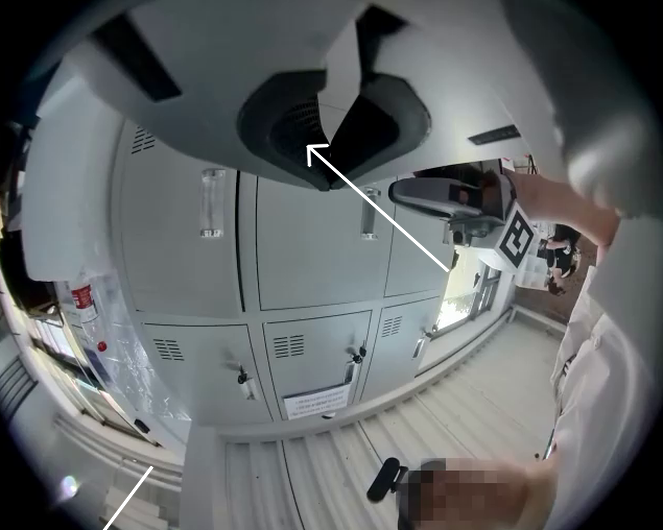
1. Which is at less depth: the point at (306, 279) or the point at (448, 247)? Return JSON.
{"estimate": "point at (306, 279)"}
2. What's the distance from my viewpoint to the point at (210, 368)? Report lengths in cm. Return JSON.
{"estimate_cm": 27.8}
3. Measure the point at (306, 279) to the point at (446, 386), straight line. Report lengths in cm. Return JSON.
{"estimate_cm": 226.8}
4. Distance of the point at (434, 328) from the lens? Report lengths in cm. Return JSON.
{"estimate_cm": 47.3}
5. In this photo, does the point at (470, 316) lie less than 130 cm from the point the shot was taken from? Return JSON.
{"estimate": false}
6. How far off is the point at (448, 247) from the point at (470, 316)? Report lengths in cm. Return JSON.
{"estimate_cm": 297.8}
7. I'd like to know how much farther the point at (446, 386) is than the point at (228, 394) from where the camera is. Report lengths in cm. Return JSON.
{"estimate_cm": 104.8}
